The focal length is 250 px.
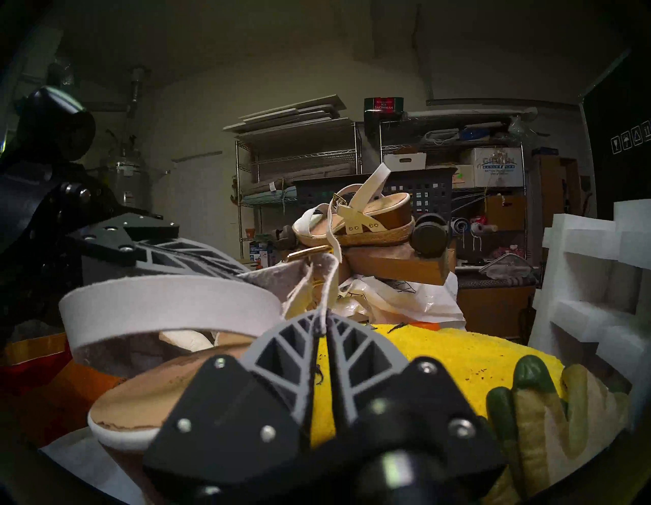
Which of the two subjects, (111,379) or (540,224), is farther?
(540,224)

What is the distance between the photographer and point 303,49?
2538 millimetres

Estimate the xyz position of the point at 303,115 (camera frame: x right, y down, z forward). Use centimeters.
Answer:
(-17.0, -116.7, 214.5)

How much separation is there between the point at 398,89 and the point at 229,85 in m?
1.996

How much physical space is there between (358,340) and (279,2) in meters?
3.123

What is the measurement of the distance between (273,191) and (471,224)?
70.49 inches

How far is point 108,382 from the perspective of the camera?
205 millimetres

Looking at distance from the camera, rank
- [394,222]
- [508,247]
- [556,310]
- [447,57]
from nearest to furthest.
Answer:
[394,222], [556,310], [508,247], [447,57]

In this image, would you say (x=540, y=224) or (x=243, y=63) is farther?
(x=243, y=63)

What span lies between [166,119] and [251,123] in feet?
5.830

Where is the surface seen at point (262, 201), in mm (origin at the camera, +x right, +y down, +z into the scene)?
(-619, -465, 2530)

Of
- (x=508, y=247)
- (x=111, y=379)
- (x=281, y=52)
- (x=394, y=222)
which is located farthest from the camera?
(x=281, y=52)

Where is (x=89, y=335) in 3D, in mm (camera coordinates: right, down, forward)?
(-83, 32, 72)

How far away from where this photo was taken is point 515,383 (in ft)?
0.355

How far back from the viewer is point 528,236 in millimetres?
2068

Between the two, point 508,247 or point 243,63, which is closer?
point 508,247

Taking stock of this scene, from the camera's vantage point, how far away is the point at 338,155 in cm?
236.5

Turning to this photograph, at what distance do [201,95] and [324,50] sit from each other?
5.397 feet

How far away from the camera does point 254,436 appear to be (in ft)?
0.166

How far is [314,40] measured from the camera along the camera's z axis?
2.507 m

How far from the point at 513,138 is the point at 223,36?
3136mm

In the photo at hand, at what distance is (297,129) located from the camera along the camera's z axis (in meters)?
2.248

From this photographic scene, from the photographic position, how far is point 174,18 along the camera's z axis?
203.0 centimetres
